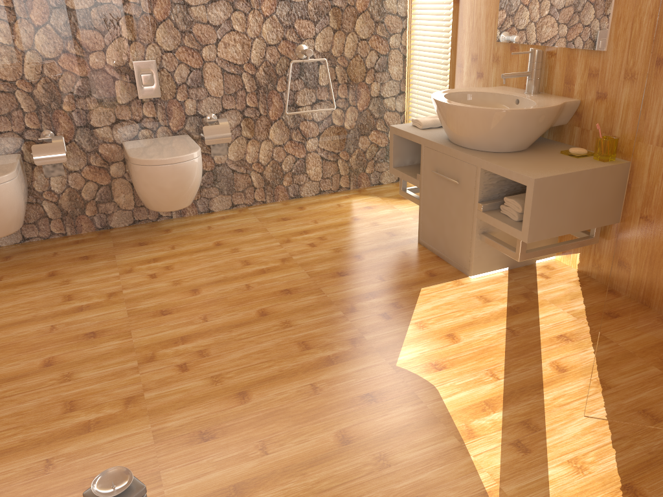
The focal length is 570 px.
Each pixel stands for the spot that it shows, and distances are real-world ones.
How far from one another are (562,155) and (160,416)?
1903mm

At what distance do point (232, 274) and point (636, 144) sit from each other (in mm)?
1886

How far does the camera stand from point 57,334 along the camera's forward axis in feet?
7.63

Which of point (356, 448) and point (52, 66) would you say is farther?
point (52, 66)

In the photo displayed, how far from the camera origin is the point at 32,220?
3.18m

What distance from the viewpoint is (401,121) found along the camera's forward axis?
3.87 m

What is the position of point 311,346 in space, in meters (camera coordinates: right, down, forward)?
(-0.08, 0.37, 2.19)

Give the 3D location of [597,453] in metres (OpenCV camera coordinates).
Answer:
(0.76, 0.59, 1.65)

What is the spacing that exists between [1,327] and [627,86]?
2737 mm

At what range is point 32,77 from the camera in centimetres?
293

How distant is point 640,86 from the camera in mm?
2242

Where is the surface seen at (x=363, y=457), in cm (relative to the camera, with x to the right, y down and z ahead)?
(9, 61, 166)

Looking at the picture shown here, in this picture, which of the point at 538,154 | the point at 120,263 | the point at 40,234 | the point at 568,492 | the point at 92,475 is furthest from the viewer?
the point at 40,234

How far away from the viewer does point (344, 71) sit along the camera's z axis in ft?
11.8

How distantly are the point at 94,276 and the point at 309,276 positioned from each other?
1.06 m

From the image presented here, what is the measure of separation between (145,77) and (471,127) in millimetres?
1793

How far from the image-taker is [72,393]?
1974 mm

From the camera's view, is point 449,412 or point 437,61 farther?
point 437,61

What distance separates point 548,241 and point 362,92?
1575 mm

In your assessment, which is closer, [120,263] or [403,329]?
[403,329]

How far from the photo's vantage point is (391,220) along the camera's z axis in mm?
3384

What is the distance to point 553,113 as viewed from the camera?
243 cm

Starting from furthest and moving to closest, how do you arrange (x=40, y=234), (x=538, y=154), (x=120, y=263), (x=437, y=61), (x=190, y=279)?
(x=437, y=61), (x=40, y=234), (x=120, y=263), (x=190, y=279), (x=538, y=154)
